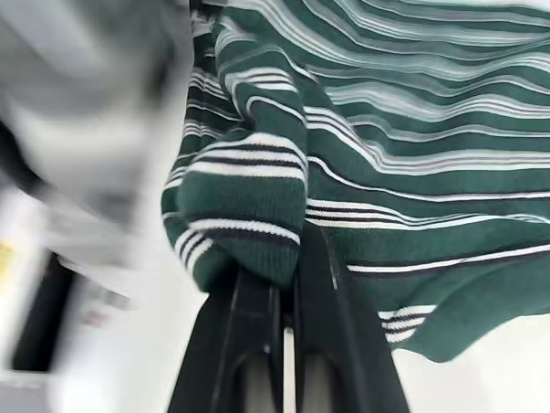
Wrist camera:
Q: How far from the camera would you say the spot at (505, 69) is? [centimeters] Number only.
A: 16.9
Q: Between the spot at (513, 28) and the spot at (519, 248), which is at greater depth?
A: spot at (513, 28)
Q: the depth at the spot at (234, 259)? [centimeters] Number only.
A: 6.4
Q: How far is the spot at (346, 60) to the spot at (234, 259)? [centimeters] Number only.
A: 15.8
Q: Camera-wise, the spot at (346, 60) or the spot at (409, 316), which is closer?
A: spot at (409, 316)
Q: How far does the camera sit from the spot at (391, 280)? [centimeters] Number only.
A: 9.7
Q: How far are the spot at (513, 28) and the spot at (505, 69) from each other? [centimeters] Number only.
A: 5.4
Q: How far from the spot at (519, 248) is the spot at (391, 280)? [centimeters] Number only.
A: 5.7
